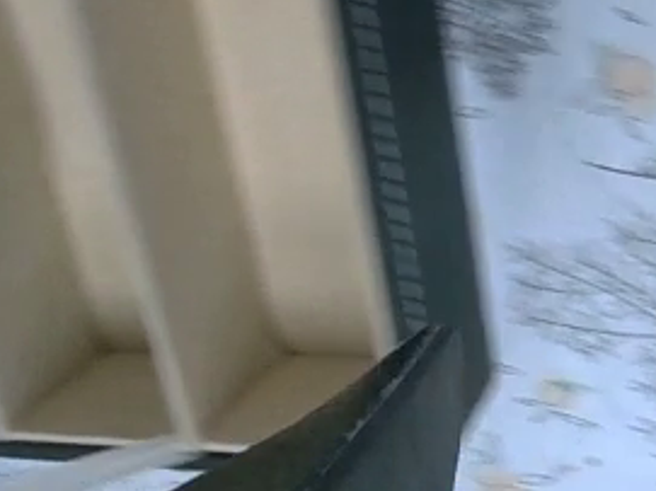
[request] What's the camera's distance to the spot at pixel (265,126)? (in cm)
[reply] 29.0 cm
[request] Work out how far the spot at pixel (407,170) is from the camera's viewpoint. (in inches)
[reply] 9.1 in
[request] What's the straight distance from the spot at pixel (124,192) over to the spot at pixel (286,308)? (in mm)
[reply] 69 mm
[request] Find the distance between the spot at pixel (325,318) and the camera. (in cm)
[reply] 30.7 cm
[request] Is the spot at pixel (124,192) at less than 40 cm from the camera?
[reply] yes
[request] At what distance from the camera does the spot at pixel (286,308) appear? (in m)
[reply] 0.312 m
